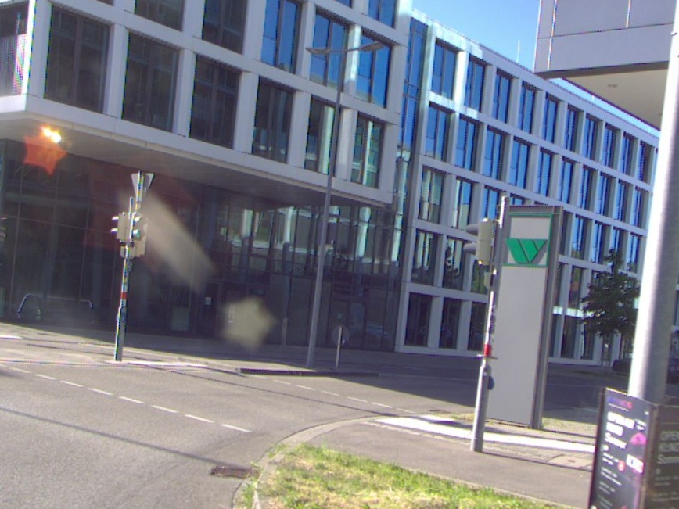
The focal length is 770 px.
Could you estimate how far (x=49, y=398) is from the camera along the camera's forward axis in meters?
10.7

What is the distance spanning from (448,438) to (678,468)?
8.12 metres

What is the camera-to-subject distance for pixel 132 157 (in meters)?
29.1

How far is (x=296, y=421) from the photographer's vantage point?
472 inches

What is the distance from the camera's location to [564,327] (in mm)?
53459

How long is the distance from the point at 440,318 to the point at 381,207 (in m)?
11.7

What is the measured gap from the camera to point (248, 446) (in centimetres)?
924

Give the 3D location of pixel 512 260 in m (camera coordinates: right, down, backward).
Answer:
(3.33, 0.13, -14.94)

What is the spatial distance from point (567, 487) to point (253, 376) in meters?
10.2

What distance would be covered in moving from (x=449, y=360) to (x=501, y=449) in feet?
103

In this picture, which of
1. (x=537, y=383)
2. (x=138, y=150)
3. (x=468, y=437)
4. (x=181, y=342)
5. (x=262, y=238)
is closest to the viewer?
(x=468, y=437)

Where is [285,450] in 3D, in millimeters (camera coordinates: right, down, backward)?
(-638, 2251, -9027)

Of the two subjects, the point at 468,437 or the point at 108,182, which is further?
the point at 108,182

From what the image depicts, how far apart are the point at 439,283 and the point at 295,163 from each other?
15.9 meters

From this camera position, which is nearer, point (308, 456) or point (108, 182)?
point (308, 456)

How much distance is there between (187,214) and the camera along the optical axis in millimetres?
33511

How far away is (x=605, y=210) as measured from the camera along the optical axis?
190 feet

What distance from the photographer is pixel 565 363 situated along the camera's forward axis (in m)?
53.7

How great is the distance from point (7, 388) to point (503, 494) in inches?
284

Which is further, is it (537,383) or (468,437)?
(537,383)

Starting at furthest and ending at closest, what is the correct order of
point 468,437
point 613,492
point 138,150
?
point 138,150
point 468,437
point 613,492

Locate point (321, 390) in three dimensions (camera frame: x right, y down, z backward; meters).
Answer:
(-0.39, 2.96, -17.22)

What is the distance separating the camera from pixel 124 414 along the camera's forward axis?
10.2m
